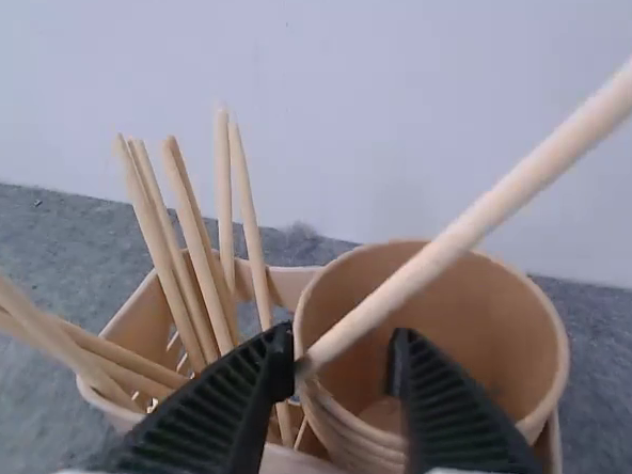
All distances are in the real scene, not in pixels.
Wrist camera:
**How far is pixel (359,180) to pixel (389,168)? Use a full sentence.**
The vector from pixel (359,180) to pixel (389,168) has a length of 3.3 cm.

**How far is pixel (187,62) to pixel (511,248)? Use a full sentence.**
The vector from pixel (187,62) to pixel (511,248) has a length of 33.2 cm.

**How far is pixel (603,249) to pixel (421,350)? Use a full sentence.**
The vector from pixel (603,249) to pixel (421,350) has a length of 36.2 cm.

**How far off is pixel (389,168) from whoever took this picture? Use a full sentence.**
Pixel (389,168) sits 42.9 cm from the camera.

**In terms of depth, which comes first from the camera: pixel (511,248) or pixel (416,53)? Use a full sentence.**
Between pixel (416,53) and pixel (511,248), the nearer to the camera turns out to be pixel (416,53).

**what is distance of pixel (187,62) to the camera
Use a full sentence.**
Pixel (187,62) sits 42.4 cm from the camera.

